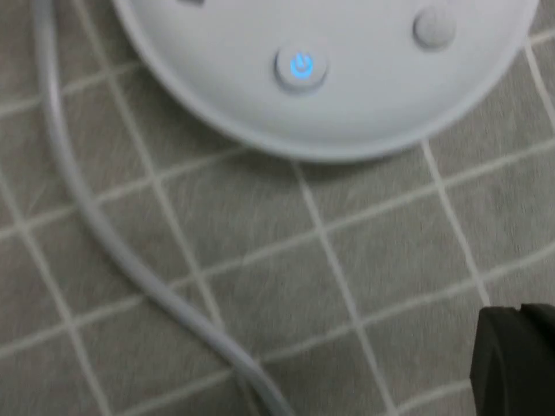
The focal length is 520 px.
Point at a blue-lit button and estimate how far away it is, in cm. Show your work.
Position in the image: (298, 80)
Opposite edges: (275, 68), (326, 68)
Apparent size = 326 - 275 = 51 px
Real size ≈ 1.6 cm
Depth = focal length · real size / apparent size = 520 · 1.6 / 51 = 16.3 cm
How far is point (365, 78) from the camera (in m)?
0.17
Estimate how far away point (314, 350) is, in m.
0.20
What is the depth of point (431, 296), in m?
0.20
